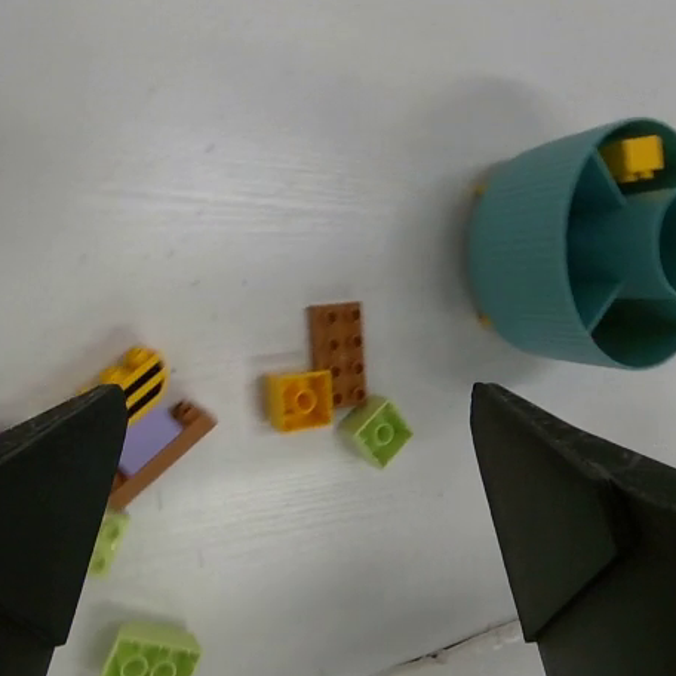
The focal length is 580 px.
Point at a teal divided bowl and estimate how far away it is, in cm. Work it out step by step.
Location: (587, 266)
Opposite edges: (592, 129), (592, 363)
Size in the image = 363 - 129 = 234 px
Physical size ≈ 13.3 cm
Depth = focal length · physical size / size in the image = 580 · 13.3 / 234 = 33.0 cm
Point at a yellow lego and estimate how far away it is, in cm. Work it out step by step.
Location: (298, 398)
Opposite edges: (267, 403), (330, 400)
Size in the image = √((330 - 267)² + (403 - 400)²) = 63 px
Physical size ≈ 3.6 cm
Depth = focal length · physical size / size in the image = 580 · 3.6 / 63 = 33.1 cm
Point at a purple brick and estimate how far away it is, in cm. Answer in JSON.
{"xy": [150, 435], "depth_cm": 27.8}
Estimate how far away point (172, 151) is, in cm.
30.7
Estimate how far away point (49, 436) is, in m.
0.110
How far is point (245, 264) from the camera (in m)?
0.328
